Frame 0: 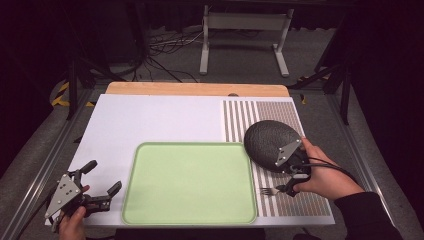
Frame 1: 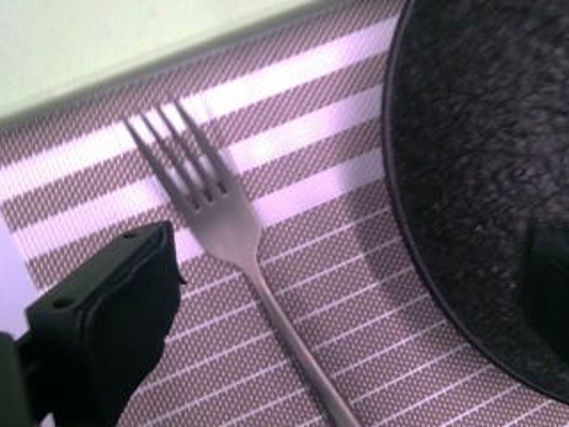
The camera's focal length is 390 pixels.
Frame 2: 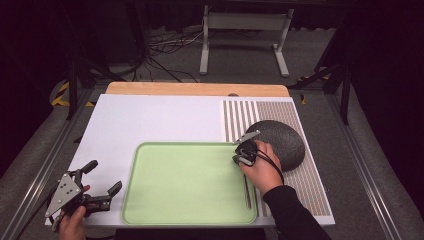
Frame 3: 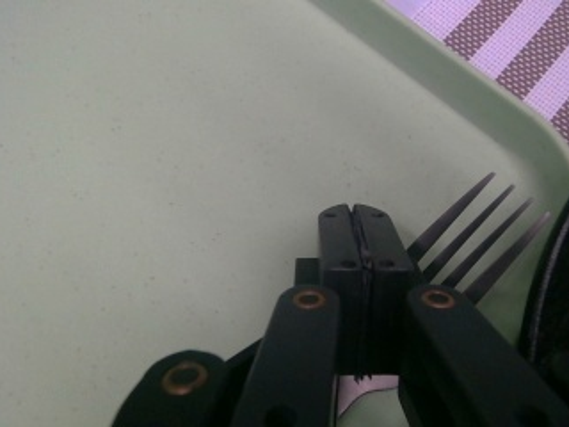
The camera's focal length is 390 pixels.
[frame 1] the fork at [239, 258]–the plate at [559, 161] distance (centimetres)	13.0
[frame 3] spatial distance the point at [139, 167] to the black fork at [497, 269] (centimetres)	11.2
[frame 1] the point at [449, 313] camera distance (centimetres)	12.7
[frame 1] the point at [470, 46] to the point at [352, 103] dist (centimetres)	4.7
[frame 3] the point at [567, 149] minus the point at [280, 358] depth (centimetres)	4.8
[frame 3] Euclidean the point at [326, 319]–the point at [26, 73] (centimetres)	13.3
